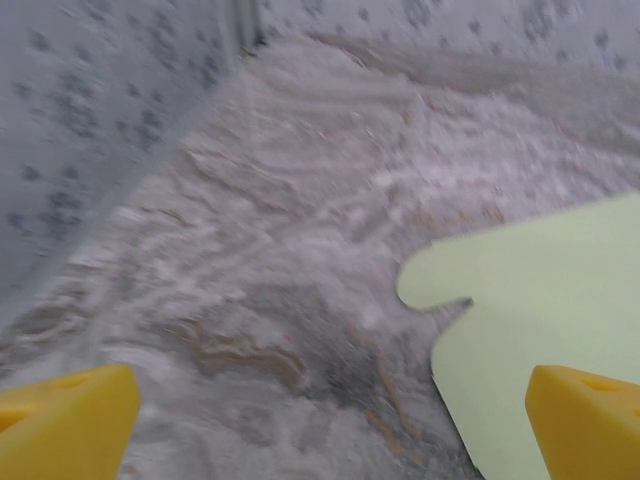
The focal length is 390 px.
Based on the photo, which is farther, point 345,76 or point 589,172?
point 345,76

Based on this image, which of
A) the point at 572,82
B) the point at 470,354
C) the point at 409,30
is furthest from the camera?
the point at 409,30

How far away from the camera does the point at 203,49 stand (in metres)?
0.42

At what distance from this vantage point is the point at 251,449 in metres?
0.17

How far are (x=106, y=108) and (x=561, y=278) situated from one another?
1.146 feet

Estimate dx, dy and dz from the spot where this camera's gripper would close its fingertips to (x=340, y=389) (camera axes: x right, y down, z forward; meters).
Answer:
(0.006, 0.034, 0.088)

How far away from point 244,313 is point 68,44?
23.4 cm

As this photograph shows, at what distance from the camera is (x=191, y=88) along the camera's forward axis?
0.41 meters

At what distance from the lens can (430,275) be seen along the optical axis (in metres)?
0.22

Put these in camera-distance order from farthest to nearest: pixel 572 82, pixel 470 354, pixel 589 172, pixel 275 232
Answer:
pixel 572 82, pixel 589 172, pixel 275 232, pixel 470 354

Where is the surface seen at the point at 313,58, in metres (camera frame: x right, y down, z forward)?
(-0.011, -0.182, 0.390)

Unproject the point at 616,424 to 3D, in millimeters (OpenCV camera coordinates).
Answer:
(49, 31, 65)

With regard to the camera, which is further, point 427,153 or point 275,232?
point 427,153

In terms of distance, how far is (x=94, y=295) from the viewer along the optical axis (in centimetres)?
21.8

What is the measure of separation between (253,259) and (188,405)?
8.6 cm

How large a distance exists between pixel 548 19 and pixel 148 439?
0.46m

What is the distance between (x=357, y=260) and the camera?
0.23 meters

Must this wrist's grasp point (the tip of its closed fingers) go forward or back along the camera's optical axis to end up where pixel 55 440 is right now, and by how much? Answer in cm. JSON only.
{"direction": "back", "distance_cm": 2.5}

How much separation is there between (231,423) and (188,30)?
0.38 meters

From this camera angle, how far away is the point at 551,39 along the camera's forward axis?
378 millimetres

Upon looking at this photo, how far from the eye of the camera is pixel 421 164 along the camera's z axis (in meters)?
0.28

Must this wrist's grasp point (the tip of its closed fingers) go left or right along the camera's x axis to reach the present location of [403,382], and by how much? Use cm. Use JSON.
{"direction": "right", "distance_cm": 3.5}

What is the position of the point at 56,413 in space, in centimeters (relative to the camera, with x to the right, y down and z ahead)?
(-4.7, 3.0, 6.8)

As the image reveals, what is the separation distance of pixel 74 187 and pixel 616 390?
1.144 ft

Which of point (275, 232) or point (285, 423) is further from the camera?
point (275, 232)

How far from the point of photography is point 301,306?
210mm

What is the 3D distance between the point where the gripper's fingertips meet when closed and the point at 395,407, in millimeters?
96
